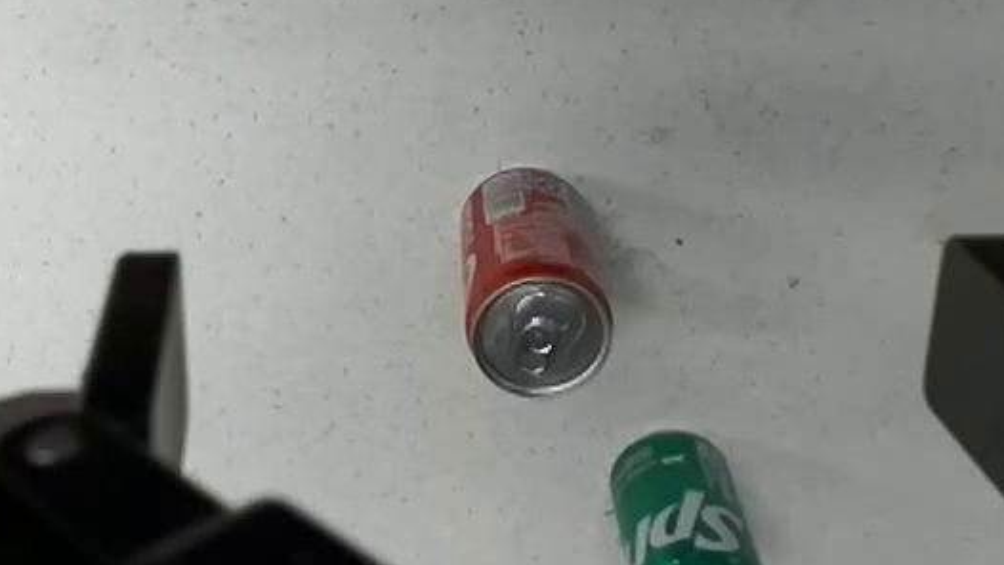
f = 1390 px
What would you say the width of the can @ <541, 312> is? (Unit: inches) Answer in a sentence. Measured across, the can @ <541, 312> comes to 2.0 inches.
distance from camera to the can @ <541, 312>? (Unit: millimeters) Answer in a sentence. The can @ <541, 312> sits 539 millimeters from the camera.
